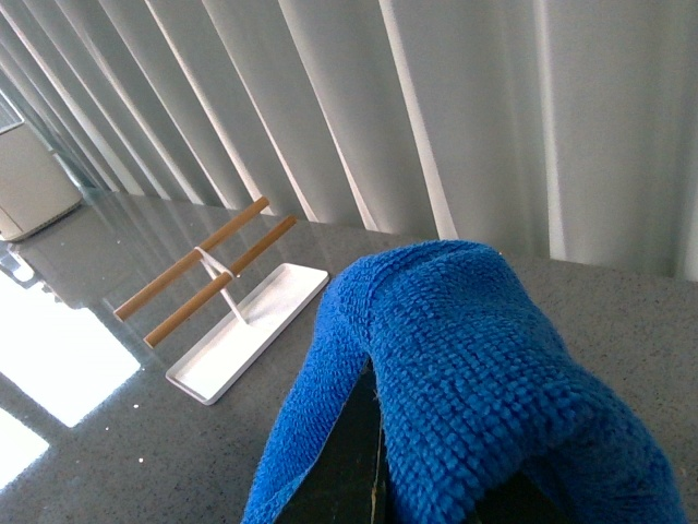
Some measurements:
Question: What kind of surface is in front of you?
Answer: It is a shiny, dark grey speckled surface like a stone countertop.

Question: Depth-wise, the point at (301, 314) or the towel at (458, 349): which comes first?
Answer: The towel at (458, 349).

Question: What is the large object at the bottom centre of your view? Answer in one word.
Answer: Towel

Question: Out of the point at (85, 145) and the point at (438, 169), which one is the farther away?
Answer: The point at (85, 145).

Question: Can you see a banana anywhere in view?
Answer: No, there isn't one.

